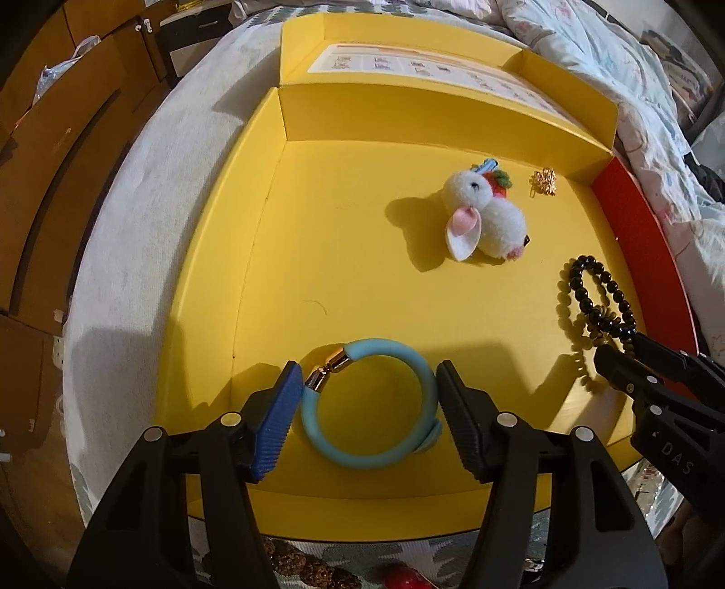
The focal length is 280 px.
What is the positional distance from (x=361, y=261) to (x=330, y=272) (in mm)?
19

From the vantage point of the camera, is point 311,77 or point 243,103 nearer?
point 311,77

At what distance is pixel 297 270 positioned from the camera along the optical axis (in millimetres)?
155

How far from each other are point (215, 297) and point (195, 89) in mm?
314

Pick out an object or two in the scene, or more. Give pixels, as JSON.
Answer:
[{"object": "light blue bracelet", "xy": [408, 367]}]

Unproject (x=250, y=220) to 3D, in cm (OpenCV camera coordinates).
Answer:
(-6.8, -4.5, 15.3)

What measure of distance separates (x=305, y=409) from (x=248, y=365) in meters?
0.040

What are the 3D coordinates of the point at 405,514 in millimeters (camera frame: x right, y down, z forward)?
(18, 96, 94)

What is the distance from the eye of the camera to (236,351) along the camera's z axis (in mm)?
135

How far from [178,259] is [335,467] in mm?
152

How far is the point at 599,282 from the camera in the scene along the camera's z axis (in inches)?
6.34

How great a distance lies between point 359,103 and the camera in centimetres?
17.6

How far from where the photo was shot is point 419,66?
0.200 metres

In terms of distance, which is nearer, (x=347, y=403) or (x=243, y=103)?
(x=347, y=403)

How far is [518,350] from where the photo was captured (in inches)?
5.48

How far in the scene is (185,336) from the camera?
9.2cm

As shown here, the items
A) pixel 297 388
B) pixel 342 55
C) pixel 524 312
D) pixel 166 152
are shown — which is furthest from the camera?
pixel 342 55

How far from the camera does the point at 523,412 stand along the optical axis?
0.410 ft
